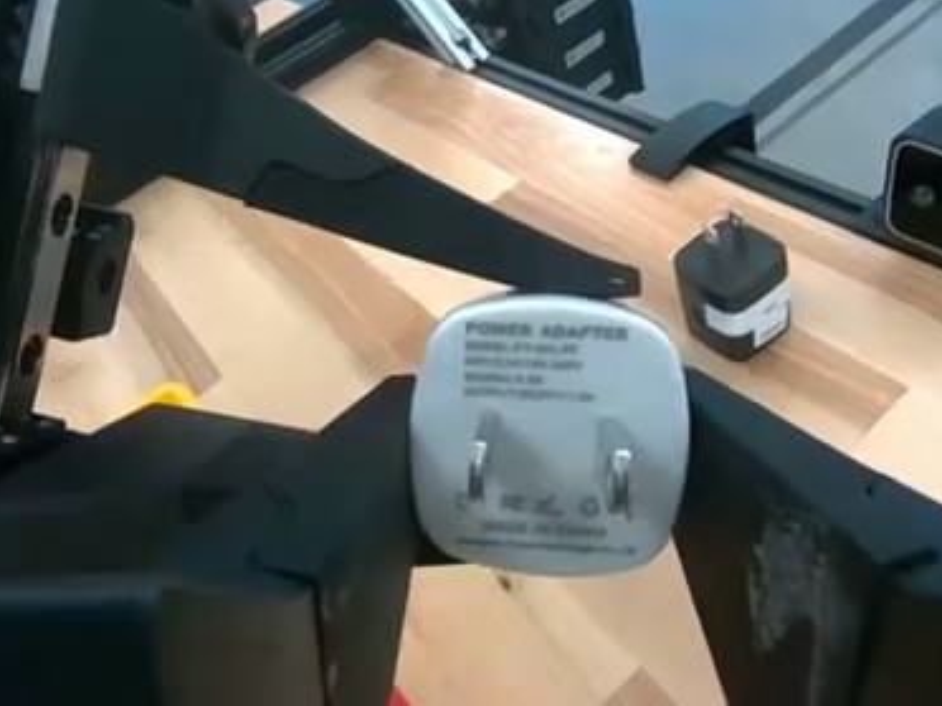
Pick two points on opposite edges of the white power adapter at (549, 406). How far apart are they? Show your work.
Actual size ≈ 3.0 cm
Edges: (549, 297), (549, 573)
Size in the image = 573 − 297 = 276 px
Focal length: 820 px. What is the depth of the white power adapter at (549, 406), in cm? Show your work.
Distance = focal length × actual size ÷ size in the image = 820 × 3.0 ÷ 276 = 8.9 cm
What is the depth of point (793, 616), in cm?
7.0
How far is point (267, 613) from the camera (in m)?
0.048
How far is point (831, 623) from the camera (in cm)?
6.4
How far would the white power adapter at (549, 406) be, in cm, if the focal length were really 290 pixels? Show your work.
Distance = focal length × actual size ÷ size in the image = 290 × 3.0 ÷ 276 = 3.2 cm
